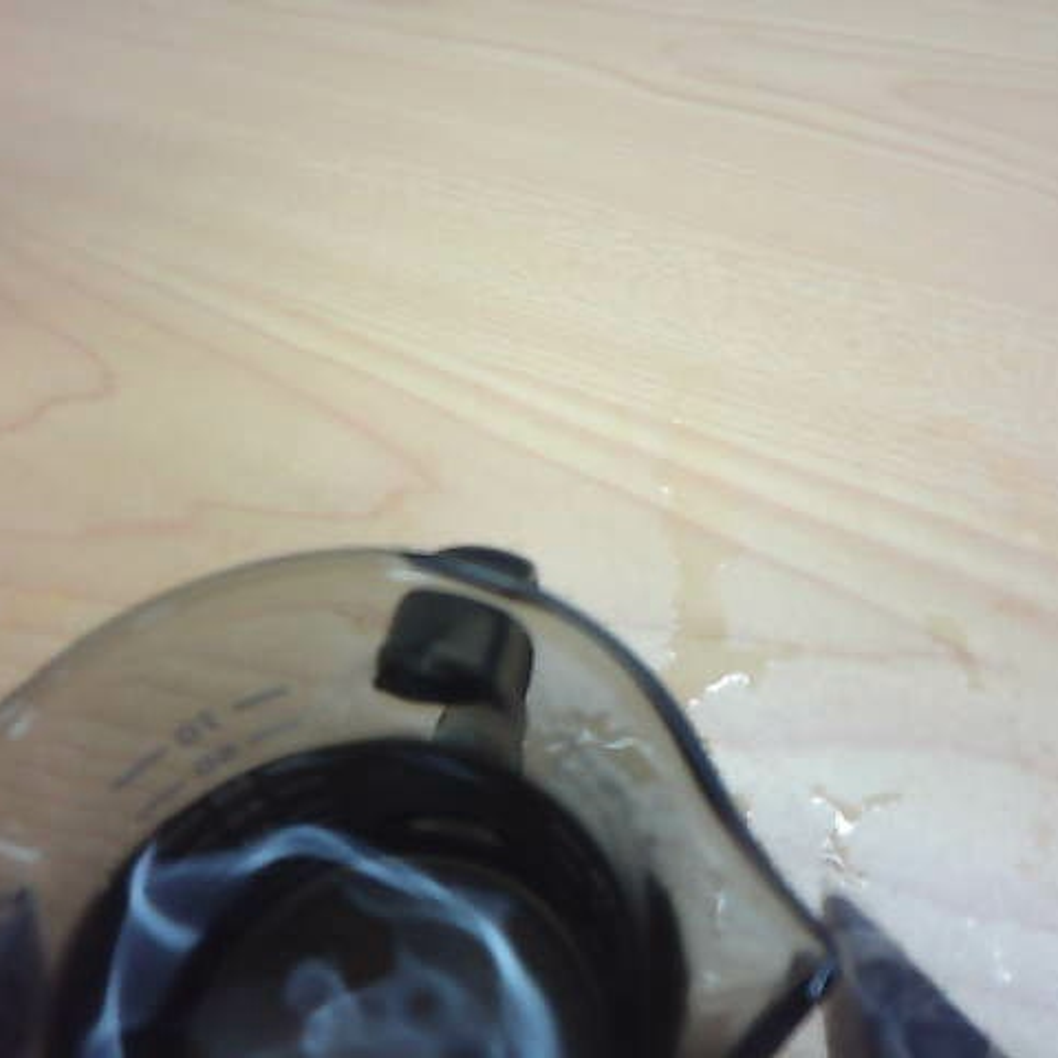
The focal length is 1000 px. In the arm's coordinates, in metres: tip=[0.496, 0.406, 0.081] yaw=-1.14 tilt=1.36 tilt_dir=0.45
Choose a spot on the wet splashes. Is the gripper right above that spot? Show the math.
Wet splashes: at (774, 728)
Where the gripper would land: (443, 977)
Offset right in the image: about 0.043 m
Offset up in the image: about 0.040 m
Image right, in the arm's axes = (cos(yaw), sin(yaw)) = (cos(-1.14), sin(-1.14)) = (0.418, -0.909)
Image up, in the arm's axes = (-sin(yaw), cos(yaw)) = (0.909, 0.418)
Move = offset right * image right + offset up * image up = 0.043 * (0.418, -0.909) + 0.040 * (0.909, 0.418) = (0.054, -0.022) m
New position = tip + move = (0.496, 0.406) + (0.054, -0.022) = (0.550, 0.384) m
Distance to move = sqrt(0.054^2 + (-0.022)^2) = 0.058 m
Lined up (within 0.02 m)? 0.058 >= 0.02, so no
